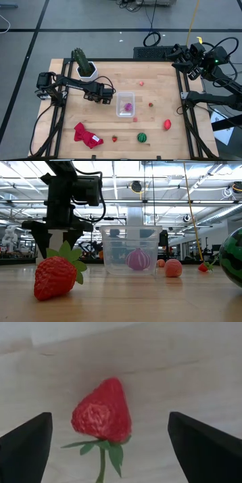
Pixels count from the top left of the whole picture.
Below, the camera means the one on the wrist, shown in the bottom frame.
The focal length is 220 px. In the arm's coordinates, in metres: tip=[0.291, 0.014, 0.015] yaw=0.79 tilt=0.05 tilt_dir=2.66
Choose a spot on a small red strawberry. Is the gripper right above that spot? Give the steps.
Small red strawberry: at (102, 408)
Spot straight below the gripper: (112, 423)
Error right in the picture ≈ -0.006 m
Error up in the picture ≈ 0.009 m
Picture right, in the arm's axes = (cos(yaw), sin(yaw)) = (cos(0.79), sin(0.79)) = (0.704, 0.710)
Picture up, in the arm's axes = (-sin(yaw), cos(yaw)) = (-0.710, 0.704)
Move = error right × picture right + error up × picture up = -0.006 × (0.704, 0.710) + 0.009 × (-0.710, 0.704) = (-0.011, 0.002) m
New position = tip + move = (0.291, 0.014) + (-0.011, 0.002) = (0.280, 0.016) m
Length of the move = √((-0.011)² + 0.002²) = 0.011 m
Lined up (within 0.02 m)? 0.011 < 0.02, so yes
